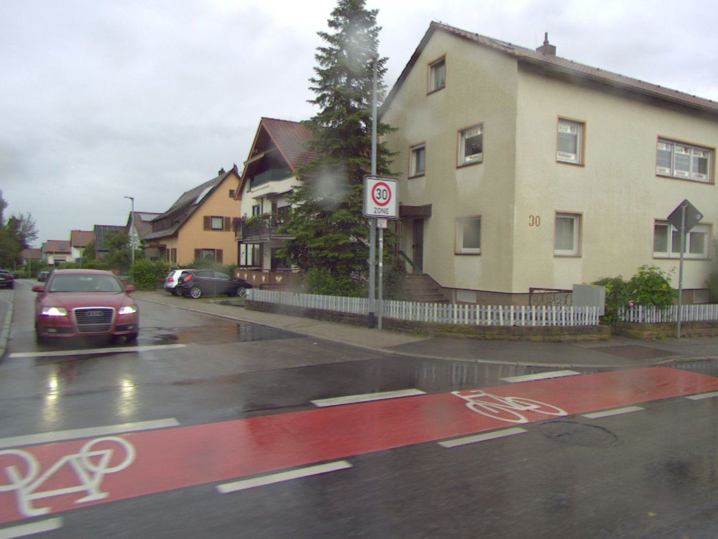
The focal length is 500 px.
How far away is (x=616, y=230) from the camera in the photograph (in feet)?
56.3

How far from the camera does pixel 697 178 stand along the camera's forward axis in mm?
19474

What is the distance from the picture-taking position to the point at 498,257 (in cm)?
1511

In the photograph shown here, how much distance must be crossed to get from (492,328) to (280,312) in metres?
6.79

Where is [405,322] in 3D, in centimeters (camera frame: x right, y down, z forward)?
(100, 112, 1096)

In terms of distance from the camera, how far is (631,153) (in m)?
17.4

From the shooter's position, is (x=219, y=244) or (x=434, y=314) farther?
(x=219, y=244)

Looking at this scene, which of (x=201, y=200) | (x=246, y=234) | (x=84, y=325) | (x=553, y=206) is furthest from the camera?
(x=201, y=200)

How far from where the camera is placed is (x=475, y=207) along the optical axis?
52.5ft

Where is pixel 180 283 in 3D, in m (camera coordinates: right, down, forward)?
(-9.01, 0.71, 24.77)

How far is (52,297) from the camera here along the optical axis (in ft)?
30.2

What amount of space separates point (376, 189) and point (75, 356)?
701 centimetres

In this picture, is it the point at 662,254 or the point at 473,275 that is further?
the point at 662,254

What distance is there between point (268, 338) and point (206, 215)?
87.3 ft

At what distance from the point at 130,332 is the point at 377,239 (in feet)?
30.4

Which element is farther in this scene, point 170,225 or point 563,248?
point 170,225

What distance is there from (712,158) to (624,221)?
598 centimetres

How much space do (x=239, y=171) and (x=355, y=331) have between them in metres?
26.4

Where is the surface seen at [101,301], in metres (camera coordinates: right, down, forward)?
(-4.99, 0.58, 9.45)

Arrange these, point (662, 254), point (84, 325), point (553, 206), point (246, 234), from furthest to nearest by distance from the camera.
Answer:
point (246, 234) → point (662, 254) → point (553, 206) → point (84, 325)

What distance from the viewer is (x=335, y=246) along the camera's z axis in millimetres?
16501

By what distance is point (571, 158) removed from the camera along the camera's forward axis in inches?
628

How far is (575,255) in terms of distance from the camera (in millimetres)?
16169
